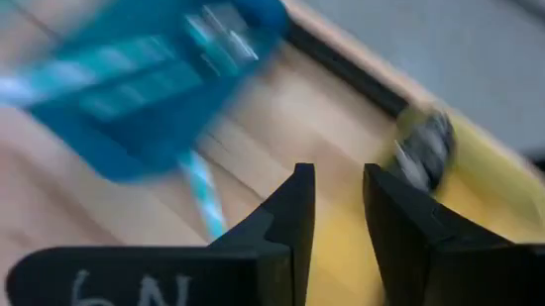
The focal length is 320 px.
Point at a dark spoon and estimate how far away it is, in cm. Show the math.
Pixel: (426, 149)
Opposite edges: (403, 138), (449, 159)
Apparent span = sqrt((449 - 403)^2 + (159 - 138)^2) = 51 px
True span: about 3.8 cm
Depth = focal length * true span / apparent span = 320 * 3.8 / 51 = 23.8 cm
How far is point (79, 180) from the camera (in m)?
0.275
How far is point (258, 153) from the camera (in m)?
0.286
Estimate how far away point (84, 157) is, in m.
0.228
